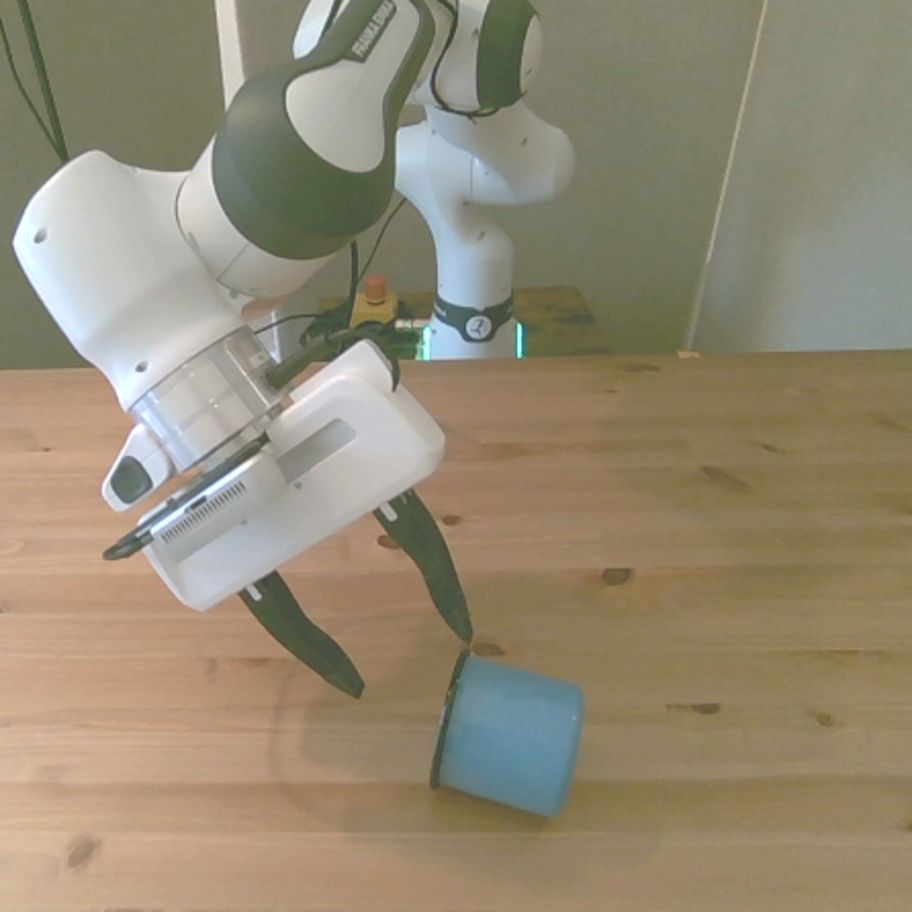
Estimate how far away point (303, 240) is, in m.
0.430
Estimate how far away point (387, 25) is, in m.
0.515
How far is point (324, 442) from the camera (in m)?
0.441
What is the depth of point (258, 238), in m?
0.438
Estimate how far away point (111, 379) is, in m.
0.446
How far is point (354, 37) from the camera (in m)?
0.478
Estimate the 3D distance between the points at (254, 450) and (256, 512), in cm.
4.2
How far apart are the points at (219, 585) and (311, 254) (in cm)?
20.5
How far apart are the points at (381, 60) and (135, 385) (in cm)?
24.5
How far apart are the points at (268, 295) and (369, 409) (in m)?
0.114
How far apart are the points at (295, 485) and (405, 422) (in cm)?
7.6
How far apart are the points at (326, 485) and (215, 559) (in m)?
0.091
